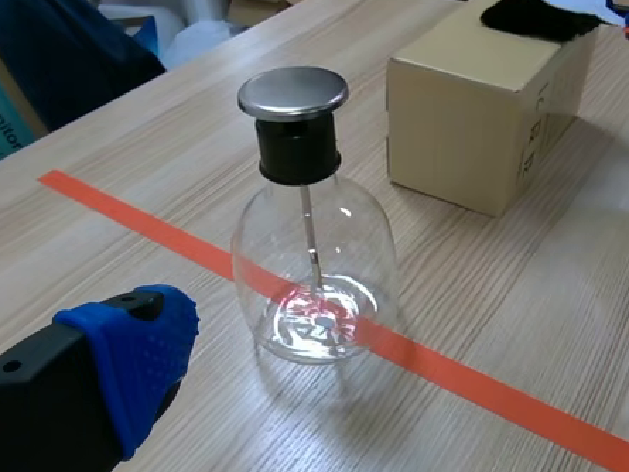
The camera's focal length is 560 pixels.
Question: Range to the flask at pixel (307, 255) in centimeters? Use a full sentence.
Answer: The distance from the camera to the flask at pixel (307, 255) is 28.6 cm.

Question: Which is closer to where the photo was taken from, the surface at (522, 105) or the metal cap at pixel (293, 92)? Use a full sentence.
Answer: Between the metal cap at pixel (293, 92) and the surface at (522, 105), the nearer to the camera turns out to be the metal cap at pixel (293, 92).

Question: What is the distance between the flask at pixel (307, 255) and the metal cap at pixel (293, 92), measured point to point in centimeters? Use a full sentence.
Answer: The segment joining the flask at pixel (307, 255) and the metal cap at pixel (293, 92) has a length of 8.0 cm.

Question: the surface at (324, 167) or the surface at (147, 218) nearer to camera
Use a full sentence.
Answer: Weighing the surface at (324, 167) against the surface at (147, 218) for camera distance, the nearer is the surface at (324, 167).

